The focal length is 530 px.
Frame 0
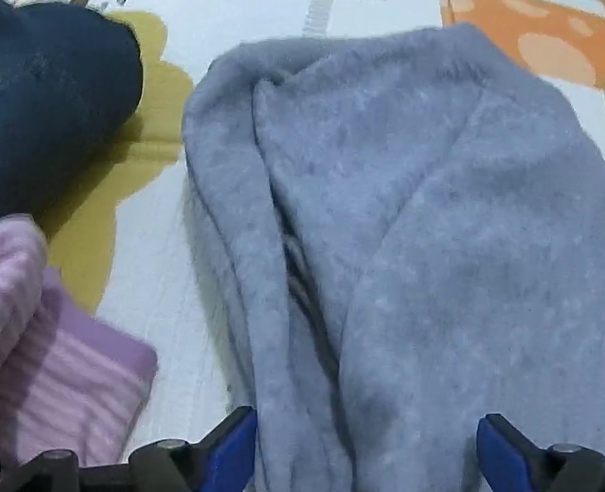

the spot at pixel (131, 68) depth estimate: 30 centimeters
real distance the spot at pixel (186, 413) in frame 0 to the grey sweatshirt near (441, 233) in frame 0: 14 centimeters
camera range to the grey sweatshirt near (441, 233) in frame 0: 21 centimeters
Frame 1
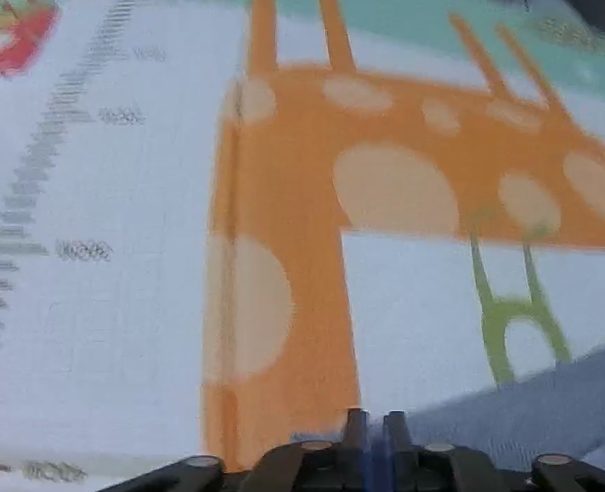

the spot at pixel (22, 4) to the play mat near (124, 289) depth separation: 20 centimeters
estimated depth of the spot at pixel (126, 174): 29 centimeters
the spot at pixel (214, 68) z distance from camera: 38 centimeters
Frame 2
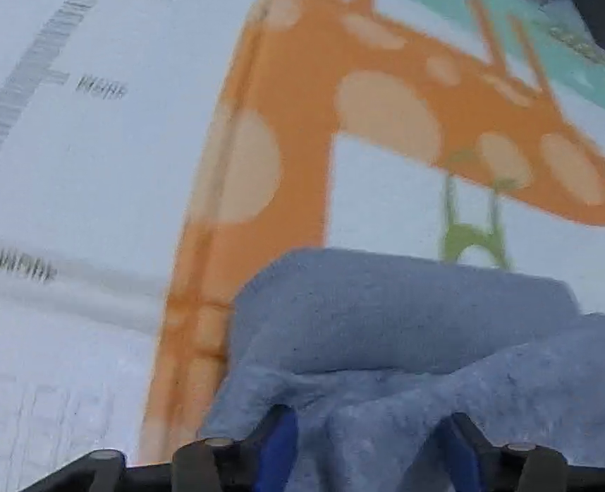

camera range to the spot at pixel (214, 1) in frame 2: 35 centimeters
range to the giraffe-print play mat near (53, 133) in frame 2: 24 centimeters
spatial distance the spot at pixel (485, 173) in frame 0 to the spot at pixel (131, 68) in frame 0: 22 centimeters
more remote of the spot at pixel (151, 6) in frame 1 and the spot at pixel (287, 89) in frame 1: the spot at pixel (151, 6) in frame 1
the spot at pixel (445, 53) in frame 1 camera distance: 46 centimeters
